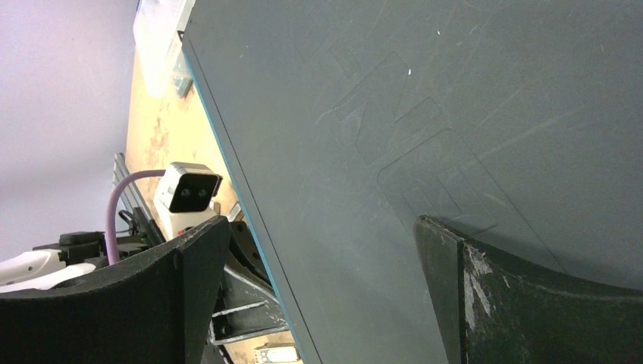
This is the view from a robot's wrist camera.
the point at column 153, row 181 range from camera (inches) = 22.9
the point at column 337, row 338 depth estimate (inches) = 7.5
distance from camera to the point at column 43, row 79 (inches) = 23.2
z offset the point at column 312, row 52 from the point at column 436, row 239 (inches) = 3.0
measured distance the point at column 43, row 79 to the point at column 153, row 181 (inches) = 10.9
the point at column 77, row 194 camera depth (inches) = 28.6
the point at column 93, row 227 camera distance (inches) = 30.9
